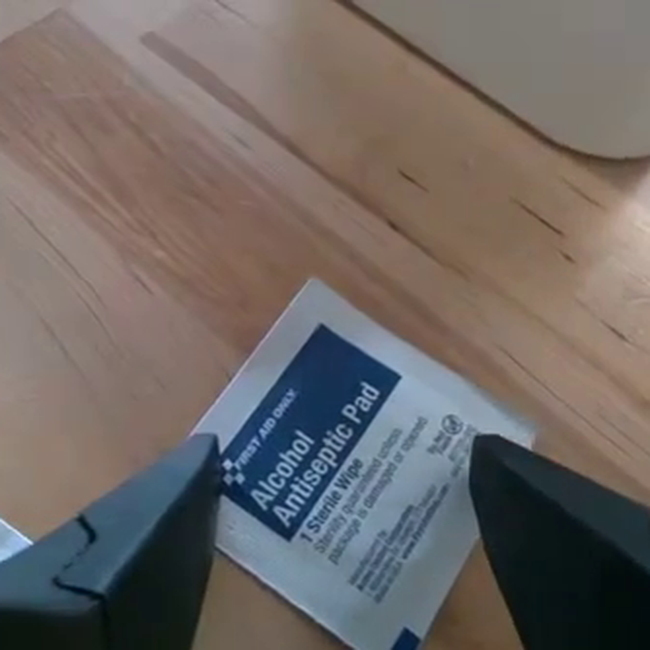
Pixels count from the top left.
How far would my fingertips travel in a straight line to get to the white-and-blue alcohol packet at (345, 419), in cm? 0.9 cm
